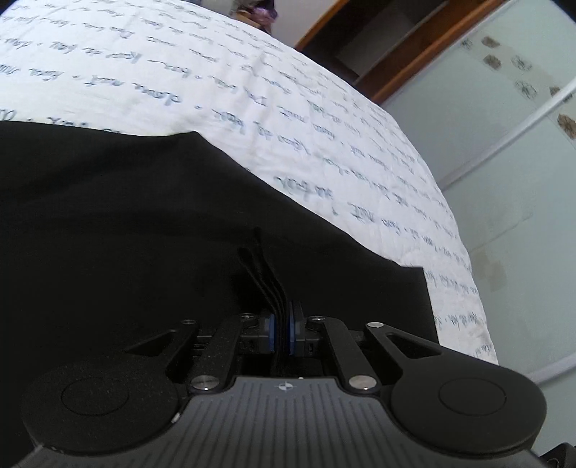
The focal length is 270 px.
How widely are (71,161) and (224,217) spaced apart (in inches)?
4.42

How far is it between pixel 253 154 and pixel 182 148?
2.86 inches

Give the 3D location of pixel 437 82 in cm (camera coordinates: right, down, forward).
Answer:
(75.8, -79.3, 98.9)

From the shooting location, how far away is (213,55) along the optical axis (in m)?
0.28

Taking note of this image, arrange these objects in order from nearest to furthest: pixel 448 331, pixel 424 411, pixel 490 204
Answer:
pixel 424 411 → pixel 448 331 → pixel 490 204

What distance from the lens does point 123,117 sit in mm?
164

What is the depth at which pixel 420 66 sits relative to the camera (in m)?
1.08

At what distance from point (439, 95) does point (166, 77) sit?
4.101 ft

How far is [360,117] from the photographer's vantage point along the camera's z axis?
1.583 ft

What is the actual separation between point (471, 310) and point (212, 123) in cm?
50.0

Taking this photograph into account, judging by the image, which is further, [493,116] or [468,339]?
[493,116]

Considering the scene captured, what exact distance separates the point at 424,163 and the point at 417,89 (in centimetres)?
84.4

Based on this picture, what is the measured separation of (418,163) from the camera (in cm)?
57.2

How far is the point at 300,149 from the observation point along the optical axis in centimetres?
28.4

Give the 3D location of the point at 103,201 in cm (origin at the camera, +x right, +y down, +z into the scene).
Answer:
(-10.4, -2.4, 12.9)

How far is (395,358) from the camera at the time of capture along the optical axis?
0.229 feet

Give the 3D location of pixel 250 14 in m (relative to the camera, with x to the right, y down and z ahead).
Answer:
(-0.230, -1.586, 1.357)

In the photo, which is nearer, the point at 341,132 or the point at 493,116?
the point at 341,132

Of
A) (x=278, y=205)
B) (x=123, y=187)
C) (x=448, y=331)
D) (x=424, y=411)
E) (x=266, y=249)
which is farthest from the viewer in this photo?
(x=448, y=331)

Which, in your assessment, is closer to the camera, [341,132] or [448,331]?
[448,331]

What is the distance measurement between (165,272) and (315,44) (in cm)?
312.1

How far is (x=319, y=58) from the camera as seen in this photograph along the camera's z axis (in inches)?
95.34

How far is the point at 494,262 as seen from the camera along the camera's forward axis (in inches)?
24.57
